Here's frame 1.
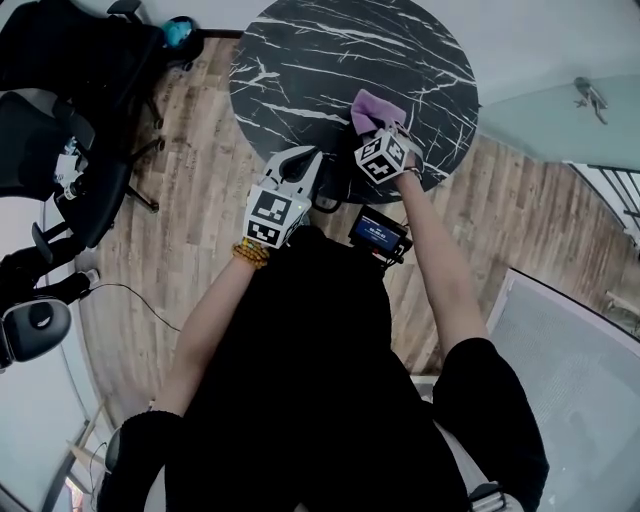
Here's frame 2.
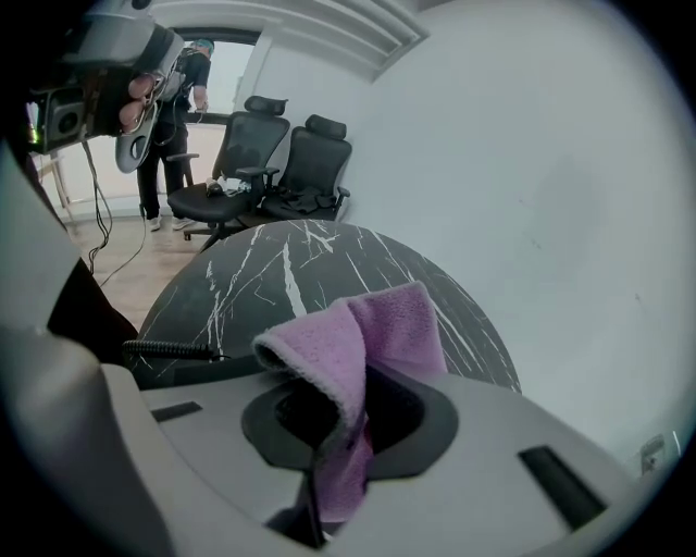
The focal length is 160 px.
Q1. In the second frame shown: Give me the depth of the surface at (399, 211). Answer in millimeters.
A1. Somewhere near 813 mm.

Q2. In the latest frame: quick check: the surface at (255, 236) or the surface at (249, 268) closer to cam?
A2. Going with the surface at (249, 268).

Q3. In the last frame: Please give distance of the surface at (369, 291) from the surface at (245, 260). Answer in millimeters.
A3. Just about 234 mm.

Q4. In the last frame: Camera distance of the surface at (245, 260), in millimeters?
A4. I'd estimate 251 mm.

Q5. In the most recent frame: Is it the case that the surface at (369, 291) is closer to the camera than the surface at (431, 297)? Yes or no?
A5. Yes

